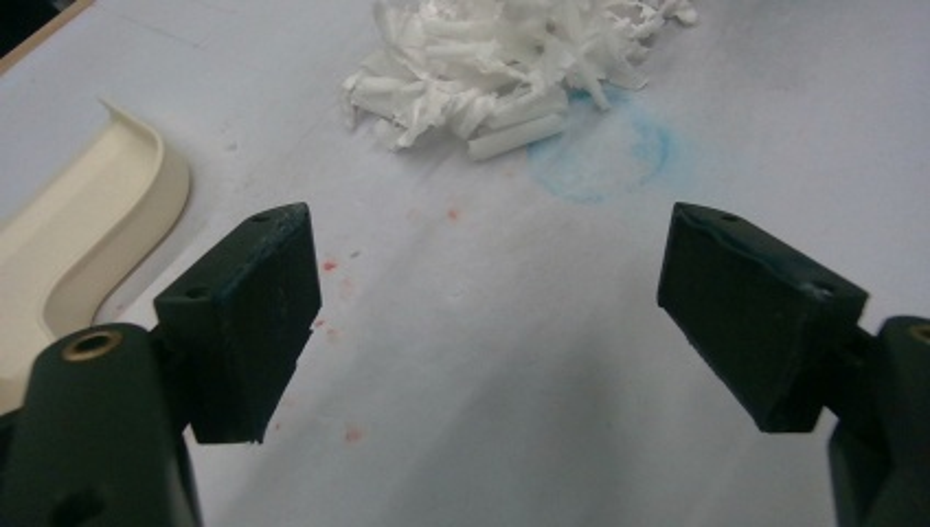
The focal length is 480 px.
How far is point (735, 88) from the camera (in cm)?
15.5
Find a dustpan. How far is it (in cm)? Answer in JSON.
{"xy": [75, 231], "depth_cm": 20.9}
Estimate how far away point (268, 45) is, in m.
0.247
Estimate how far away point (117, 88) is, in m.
0.269
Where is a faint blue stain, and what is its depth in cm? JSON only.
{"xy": [597, 154], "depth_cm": 15.7}
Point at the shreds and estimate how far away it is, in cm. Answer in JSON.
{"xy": [516, 66], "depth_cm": 17.2}
